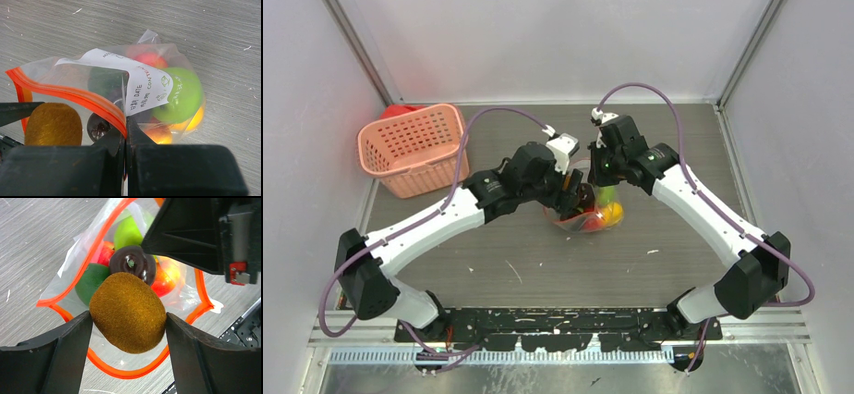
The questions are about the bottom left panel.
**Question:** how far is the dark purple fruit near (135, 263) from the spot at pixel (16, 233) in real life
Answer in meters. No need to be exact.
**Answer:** Approximately 0.28 meters.

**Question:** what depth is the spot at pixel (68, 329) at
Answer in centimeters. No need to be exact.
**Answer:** 10 centimeters or so.

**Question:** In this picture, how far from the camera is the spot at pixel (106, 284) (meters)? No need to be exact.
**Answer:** Roughly 0.13 meters.

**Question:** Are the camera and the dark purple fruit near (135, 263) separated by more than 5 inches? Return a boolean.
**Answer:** true

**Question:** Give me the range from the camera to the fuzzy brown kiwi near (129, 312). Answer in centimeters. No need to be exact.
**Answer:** Around 12 centimeters.

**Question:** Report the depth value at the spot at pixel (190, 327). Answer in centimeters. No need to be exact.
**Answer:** The camera is 10 centimeters from the spot at pixel (190, 327).

